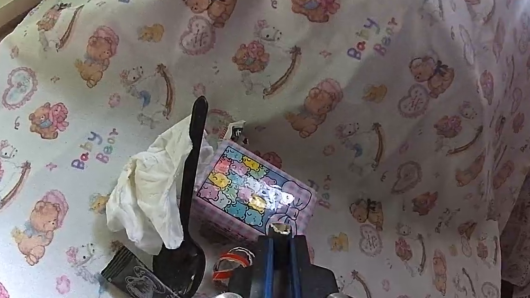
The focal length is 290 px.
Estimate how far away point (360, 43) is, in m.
0.18
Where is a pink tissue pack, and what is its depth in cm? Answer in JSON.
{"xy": [244, 193], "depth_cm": 17.1}
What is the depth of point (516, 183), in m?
0.32
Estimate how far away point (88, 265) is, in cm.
13.3
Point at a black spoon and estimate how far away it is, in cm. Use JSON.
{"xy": [180, 266], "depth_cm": 15.0}
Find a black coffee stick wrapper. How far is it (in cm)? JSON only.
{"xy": [125, 270], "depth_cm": 13.7}
